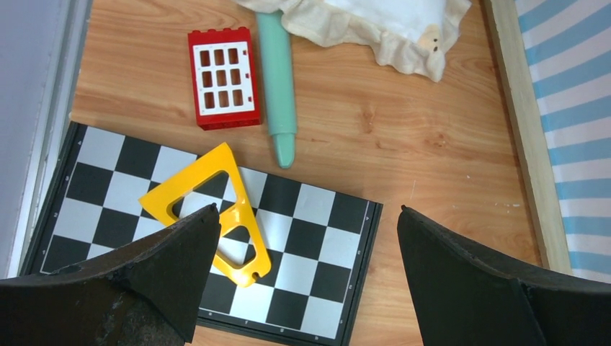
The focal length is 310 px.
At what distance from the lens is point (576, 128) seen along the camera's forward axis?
321 mm

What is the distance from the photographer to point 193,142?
340 mm

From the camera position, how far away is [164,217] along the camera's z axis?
0.28 metres

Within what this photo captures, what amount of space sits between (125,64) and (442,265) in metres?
0.37

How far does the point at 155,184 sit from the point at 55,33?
0.804 feet

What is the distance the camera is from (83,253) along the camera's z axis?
288mm

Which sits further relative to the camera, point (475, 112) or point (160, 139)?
point (475, 112)

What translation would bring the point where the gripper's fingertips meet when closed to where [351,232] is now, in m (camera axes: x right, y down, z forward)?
(0.042, 0.040, 0.166)

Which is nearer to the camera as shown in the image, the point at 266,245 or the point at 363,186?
the point at 266,245

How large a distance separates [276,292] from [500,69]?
357 mm

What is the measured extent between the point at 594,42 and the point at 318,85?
0.883 feet

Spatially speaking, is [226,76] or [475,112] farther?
[475,112]

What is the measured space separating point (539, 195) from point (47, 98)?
0.58 meters

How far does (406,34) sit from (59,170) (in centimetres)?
36.8

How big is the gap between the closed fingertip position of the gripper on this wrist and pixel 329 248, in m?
0.17

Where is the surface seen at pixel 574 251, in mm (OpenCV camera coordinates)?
(294, 85, 343)

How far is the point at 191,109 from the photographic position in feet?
1.12

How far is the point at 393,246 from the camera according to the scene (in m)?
0.36

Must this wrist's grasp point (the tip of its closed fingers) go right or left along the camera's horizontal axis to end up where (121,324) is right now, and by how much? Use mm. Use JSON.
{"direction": "left", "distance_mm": 43}

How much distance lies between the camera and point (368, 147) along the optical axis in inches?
14.18

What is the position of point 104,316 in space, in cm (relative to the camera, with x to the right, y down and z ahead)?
(-4.4, 3.0, 6.5)

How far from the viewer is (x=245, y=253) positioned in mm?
302

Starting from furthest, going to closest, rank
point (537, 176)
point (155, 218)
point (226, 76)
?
point (537, 176) → point (226, 76) → point (155, 218)

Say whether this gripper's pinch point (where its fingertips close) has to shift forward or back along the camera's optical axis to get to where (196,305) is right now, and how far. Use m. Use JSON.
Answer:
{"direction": "back", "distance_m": 0.029}

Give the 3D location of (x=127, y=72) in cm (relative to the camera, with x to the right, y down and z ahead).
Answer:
(-20.1, -11.3, 33.7)

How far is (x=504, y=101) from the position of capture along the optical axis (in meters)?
0.38

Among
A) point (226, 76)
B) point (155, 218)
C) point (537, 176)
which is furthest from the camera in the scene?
point (537, 176)
